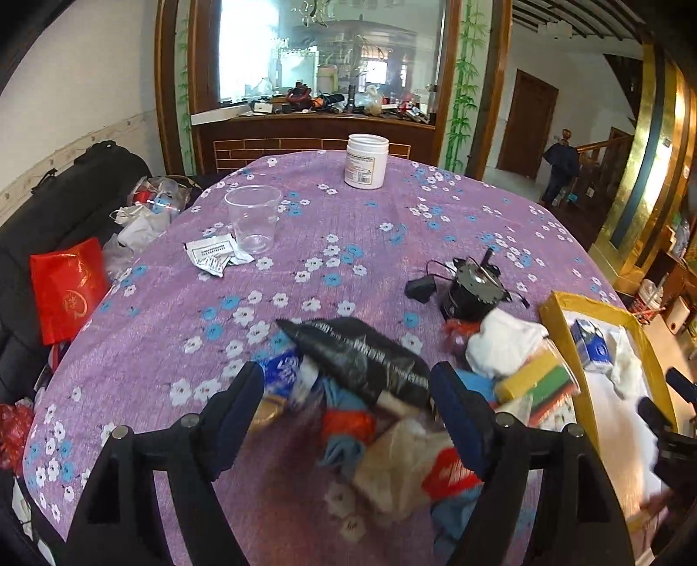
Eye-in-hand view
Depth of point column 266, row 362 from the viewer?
195 millimetres
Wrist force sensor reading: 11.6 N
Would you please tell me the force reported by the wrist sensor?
11.6 N
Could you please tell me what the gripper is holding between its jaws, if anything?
Nothing that can be seen
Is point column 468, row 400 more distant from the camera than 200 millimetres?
nope
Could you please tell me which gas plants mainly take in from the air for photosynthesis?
Carbon dioxide
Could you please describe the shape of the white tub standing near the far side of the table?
It is roughly cylindrical, with a round lid.
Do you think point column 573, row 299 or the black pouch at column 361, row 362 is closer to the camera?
the black pouch at column 361, row 362
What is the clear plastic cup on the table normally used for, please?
It is normally used for holding drinks.
